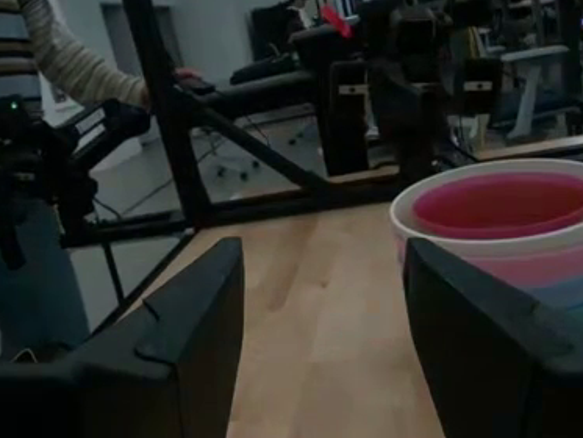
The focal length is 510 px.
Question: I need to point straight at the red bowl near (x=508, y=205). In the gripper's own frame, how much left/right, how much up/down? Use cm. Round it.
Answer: 18 centimeters to the right, then 11 centimeters down

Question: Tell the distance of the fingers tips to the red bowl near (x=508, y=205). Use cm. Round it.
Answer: 34 centimeters

